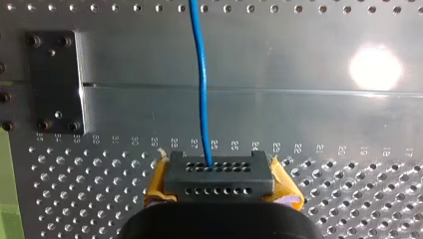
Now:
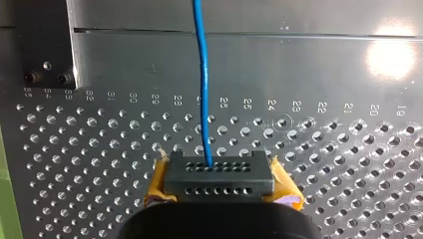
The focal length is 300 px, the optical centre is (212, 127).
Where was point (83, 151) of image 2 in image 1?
[88, 188]
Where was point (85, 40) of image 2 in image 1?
[93, 93]
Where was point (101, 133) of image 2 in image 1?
[105, 172]
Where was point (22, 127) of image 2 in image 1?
[33, 167]
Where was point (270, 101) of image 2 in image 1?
[254, 143]
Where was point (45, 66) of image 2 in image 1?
[56, 115]
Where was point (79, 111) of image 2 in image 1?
[86, 152]
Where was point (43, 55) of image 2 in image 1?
[55, 106]
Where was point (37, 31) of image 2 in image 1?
[50, 85]
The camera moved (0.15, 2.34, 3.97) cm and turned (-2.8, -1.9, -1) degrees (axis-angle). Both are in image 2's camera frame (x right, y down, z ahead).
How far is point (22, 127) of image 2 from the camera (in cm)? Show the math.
In image 1: (33, 167)
Lens distortion: small
Without the rotation = (33, 167) rotated by (2.8, 1.9, 1) degrees = (47, 149)
Disparity in x = 47 - 22 = 25 px
Pixels from centre = 47 - 212 = -165 px
Depth = (focal length * move right - pixels from centre * move ahead) / disparity = (300 * 0.15 - (-165) * 3.97) / 25 = (45 - (-655.05)) / 25 = 700.05 / 25 = 28.0 cm
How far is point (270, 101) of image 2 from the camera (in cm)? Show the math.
In image 1: (254, 143)
Lens distortion: small
Without the rotation = (254, 143) rotated by (2.8, 1.9, 1) degrees = (264, 129)
Disparity in y = 129 - 101 = 28 px
Pixels from centre = 129 - 127 = 2 px
Depth = (focal length * move down - pixels from centre * move ahead) / disparity = (300 * 2.34 - 2 * 3.97) / 28 = (702 - 7.94) / 28 = 694.06 / 28 = 24.8 cm
